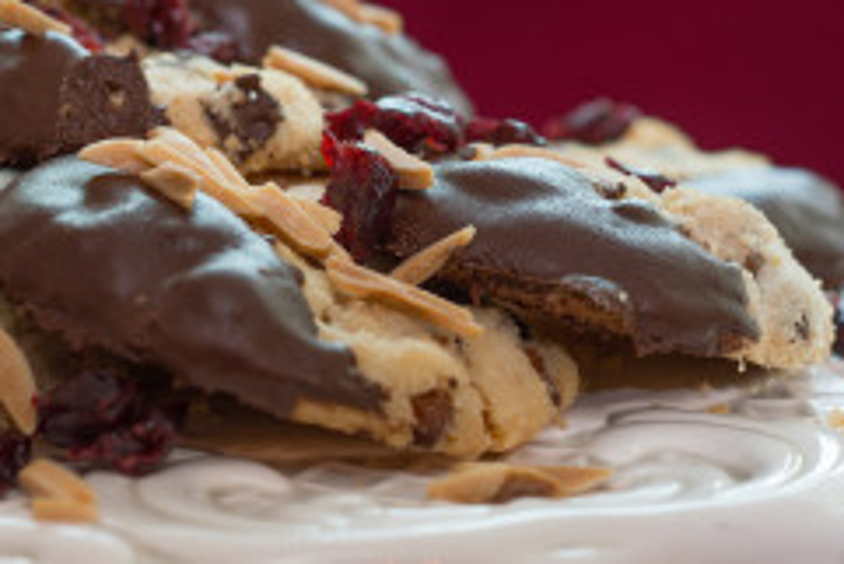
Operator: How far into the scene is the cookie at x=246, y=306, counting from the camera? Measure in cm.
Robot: 23.2 cm
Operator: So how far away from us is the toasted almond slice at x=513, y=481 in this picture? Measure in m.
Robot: 0.235 m
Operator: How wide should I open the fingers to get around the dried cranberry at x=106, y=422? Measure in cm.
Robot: 0.9 cm
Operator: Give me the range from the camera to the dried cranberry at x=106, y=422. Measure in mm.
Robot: 235 mm
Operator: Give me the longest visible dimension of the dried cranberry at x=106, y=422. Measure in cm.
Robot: 1.4 cm
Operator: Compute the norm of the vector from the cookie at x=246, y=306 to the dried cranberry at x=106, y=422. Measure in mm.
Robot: 18 mm
